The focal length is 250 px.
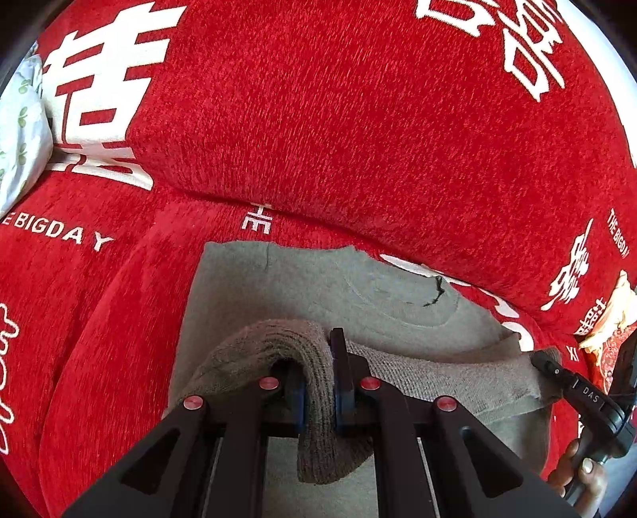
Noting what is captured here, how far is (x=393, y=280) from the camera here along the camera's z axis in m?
0.287

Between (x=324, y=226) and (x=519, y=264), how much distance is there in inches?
11.29

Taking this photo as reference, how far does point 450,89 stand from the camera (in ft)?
0.528

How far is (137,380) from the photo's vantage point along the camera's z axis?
5.19 inches

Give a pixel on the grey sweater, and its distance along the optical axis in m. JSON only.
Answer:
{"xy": [319, 286], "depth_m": 0.236}

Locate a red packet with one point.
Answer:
[608,330]

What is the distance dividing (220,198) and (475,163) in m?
0.292

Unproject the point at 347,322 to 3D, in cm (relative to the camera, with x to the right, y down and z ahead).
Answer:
(2.4, 4.6, 22.2)

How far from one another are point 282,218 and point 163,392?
236 millimetres

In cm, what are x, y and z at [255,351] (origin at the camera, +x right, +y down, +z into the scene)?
(-3.0, 3.6, 10.4)

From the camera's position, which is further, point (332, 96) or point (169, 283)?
point (169, 283)

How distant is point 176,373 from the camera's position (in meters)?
0.130

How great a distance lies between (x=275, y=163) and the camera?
20.9 centimetres

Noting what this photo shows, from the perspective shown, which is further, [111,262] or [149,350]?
[111,262]

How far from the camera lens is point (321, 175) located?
0.216 m

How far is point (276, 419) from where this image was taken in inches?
2.66

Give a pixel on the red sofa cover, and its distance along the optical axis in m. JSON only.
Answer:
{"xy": [358, 118], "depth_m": 0.183}

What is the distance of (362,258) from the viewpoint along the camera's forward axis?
28.7cm

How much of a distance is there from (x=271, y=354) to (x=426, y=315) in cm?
21.9

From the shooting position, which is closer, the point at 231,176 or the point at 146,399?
the point at 146,399
